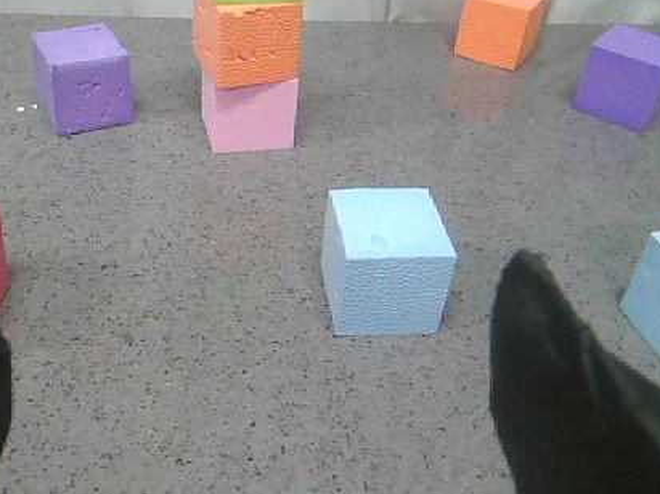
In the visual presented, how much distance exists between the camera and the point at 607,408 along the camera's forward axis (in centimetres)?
8.7

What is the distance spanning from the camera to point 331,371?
1.417 ft

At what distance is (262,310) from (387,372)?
0.263ft

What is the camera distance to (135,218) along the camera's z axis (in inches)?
20.13

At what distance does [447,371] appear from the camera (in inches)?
17.43

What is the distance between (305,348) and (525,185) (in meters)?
0.239

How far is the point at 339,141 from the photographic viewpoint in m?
0.610

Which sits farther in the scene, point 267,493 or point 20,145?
point 20,145

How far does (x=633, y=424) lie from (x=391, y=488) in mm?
315

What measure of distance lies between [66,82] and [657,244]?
1.306 feet

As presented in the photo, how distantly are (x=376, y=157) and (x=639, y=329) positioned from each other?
21.8cm

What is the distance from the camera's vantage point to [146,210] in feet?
1.701

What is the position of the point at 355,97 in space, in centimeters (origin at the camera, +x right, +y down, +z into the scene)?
(2.2, -12.8, 66.8)

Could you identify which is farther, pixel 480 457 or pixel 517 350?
pixel 480 457

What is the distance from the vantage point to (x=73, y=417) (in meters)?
0.389

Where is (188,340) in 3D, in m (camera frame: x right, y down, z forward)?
(-0.078, 0.052, 0.436)

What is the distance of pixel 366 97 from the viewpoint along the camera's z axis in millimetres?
670

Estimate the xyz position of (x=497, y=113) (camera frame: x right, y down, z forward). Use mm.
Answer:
(140, -113, 670)

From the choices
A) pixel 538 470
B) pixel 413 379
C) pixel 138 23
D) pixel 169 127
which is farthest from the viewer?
pixel 138 23

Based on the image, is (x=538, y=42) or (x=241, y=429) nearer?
(x=241, y=429)

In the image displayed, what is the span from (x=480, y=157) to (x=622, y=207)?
0.343 ft

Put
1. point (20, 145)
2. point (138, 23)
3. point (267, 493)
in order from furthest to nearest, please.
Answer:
point (138, 23) → point (20, 145) → point (267, 493)

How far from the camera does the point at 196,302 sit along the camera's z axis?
45.9 cm
